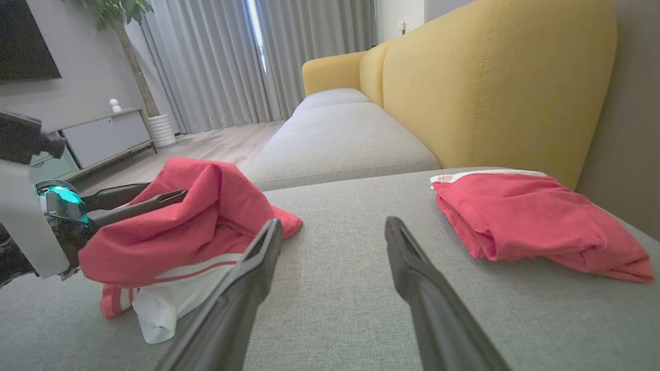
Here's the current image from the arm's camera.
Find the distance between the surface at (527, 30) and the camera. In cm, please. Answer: The depth of the surface at (527, 30) is 46.1 centimetres.
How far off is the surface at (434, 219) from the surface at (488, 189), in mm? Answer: The surface at (434, 219) lies at a distance from the surface at (488, 189) of about 70 millimetres.
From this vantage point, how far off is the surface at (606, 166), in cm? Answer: Looking through the camera, the surface at (606, 166) is about 55.0 centimetres away.
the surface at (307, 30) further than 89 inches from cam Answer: yes
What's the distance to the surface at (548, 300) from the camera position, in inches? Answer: The surface at (548, 300) sits 8.3 inches from the camera.
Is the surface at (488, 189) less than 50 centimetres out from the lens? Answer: yes
